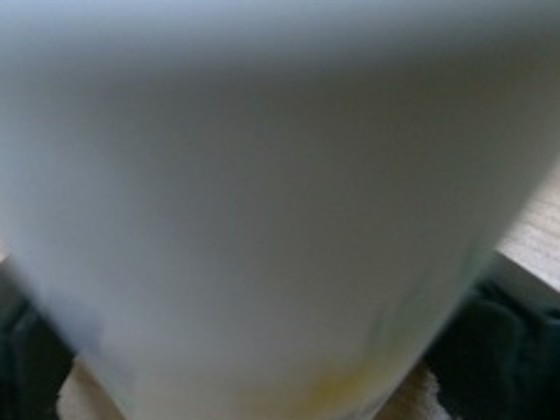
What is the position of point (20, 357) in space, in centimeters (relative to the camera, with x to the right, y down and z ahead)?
(-3.2, 1.8, 6.2)

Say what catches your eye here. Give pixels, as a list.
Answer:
- cup (219,173)

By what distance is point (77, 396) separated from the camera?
91 mm

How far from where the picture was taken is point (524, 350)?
0.072 metres

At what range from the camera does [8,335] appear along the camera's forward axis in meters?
0.061

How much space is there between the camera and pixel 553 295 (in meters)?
0.076

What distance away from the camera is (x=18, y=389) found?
0.202 feet

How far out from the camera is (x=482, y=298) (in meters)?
0.080

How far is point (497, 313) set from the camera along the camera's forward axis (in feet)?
0.247

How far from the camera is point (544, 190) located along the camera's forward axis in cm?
12.6

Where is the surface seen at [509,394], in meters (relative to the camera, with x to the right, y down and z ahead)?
(0.029, 0.023, 0.072)

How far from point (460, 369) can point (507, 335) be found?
0.036ft
